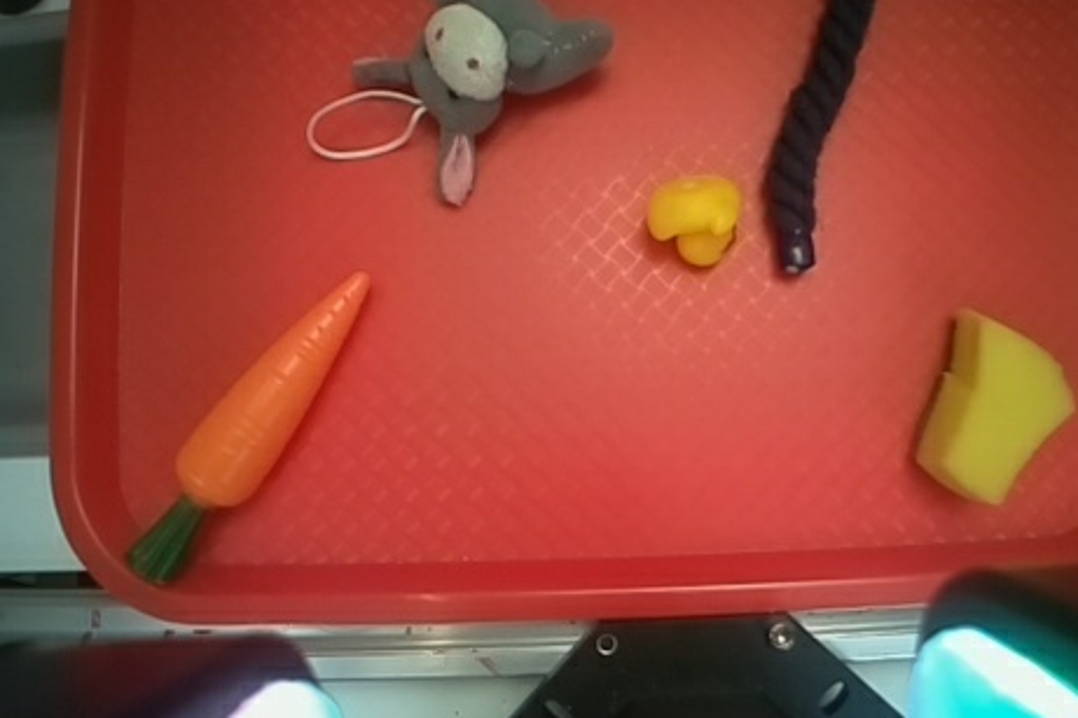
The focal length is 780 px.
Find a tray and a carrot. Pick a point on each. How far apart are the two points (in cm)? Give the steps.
Tray: pixel (627, 506), depth ≈ 28.1 cm
Carrot: pixel (274, 415), depth ≈ 26.1 cm
Gap across the image ≈ 12.5 cm
Depth gap = 28.1 − 26.1 = 2.0 cm
Distance = √(gap across the image² + depth gap²) = √(12.5² + 2.0²) = 12.7 cm
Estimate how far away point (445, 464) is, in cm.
28.0
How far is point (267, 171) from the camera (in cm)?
28.6
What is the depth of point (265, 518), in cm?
27.7
